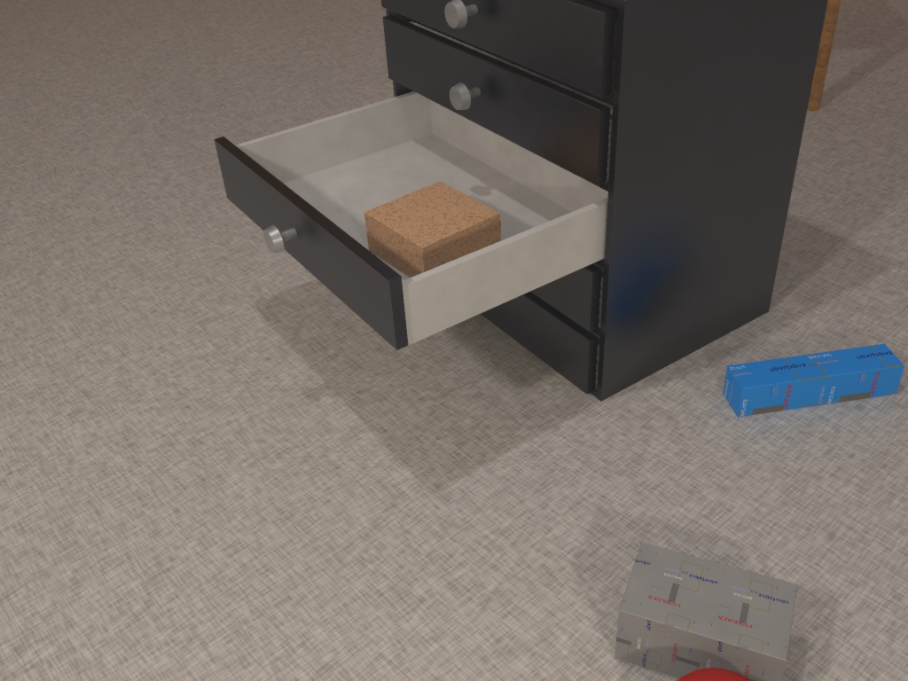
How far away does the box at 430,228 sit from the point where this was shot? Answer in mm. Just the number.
869
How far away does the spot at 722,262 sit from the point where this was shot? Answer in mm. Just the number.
1003
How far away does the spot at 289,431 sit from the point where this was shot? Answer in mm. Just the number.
981
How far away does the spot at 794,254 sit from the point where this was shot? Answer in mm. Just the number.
1217
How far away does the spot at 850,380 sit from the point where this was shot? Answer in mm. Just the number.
956
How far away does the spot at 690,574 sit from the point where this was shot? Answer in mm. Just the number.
724
